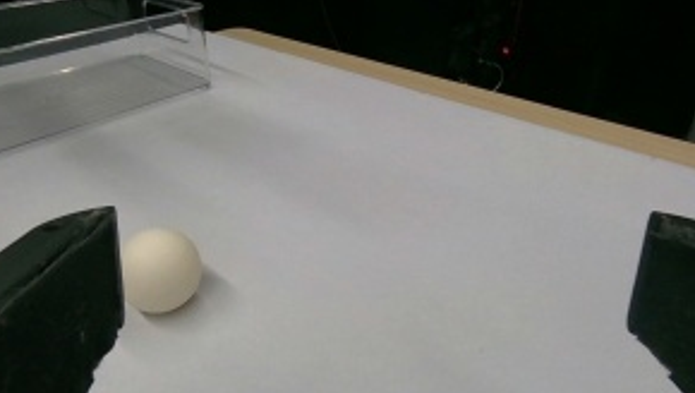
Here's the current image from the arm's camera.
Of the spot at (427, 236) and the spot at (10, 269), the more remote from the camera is the spot at (427, 236).
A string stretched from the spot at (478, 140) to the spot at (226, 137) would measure 7.8 inches.
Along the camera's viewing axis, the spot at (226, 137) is 16.2 inches out.
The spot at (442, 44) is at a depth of 55.9 inches.
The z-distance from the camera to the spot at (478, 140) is 16.2 inches.
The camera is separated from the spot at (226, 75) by 21.1 inches.
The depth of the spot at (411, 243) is 11.7 inches.
